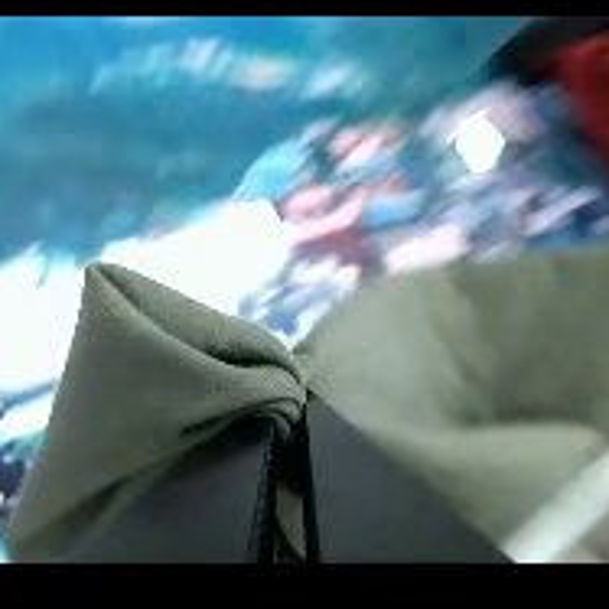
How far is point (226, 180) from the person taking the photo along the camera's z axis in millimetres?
579

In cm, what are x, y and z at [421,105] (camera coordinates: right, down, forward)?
(10.0, -17.0, 67.1)

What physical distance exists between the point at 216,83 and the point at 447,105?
0.682ft

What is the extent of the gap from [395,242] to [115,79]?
0.25 metres

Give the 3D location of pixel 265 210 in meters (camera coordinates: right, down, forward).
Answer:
(-0.029, -0.071, 0.586)

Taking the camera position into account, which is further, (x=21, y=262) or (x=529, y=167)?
(x=529, y=167)

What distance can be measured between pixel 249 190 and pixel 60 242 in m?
0.14

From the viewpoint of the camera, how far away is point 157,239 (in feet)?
1.79

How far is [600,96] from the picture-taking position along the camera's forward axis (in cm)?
72.0

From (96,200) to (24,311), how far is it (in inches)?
3.63

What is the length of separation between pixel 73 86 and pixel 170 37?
0.09 m

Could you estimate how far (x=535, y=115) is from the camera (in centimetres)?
72.0

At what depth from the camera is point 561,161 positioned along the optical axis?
0.72 metres

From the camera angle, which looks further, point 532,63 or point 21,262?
point 532,63

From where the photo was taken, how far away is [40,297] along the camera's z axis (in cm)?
50.4

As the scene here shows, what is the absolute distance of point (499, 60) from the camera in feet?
2.36

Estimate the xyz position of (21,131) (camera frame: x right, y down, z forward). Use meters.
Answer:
(-0.194, -0.118, 0.531)

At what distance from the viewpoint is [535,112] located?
721mm

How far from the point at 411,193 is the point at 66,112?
27.6cm

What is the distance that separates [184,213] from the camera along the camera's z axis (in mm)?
559
